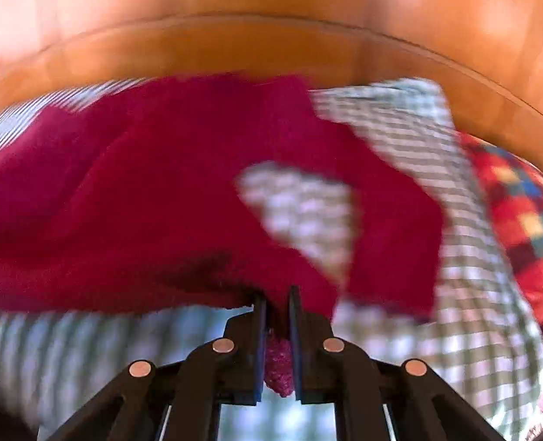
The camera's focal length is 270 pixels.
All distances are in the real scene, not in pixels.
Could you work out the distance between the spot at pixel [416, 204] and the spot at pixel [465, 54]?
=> ~37.8 cm.
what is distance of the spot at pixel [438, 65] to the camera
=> ~36.6 cm.
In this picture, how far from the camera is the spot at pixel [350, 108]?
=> ~36.2 cm.
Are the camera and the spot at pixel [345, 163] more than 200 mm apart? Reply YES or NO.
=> YES.
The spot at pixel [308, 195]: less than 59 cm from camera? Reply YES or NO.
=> YES.
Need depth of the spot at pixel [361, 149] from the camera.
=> ~29.1 cm.
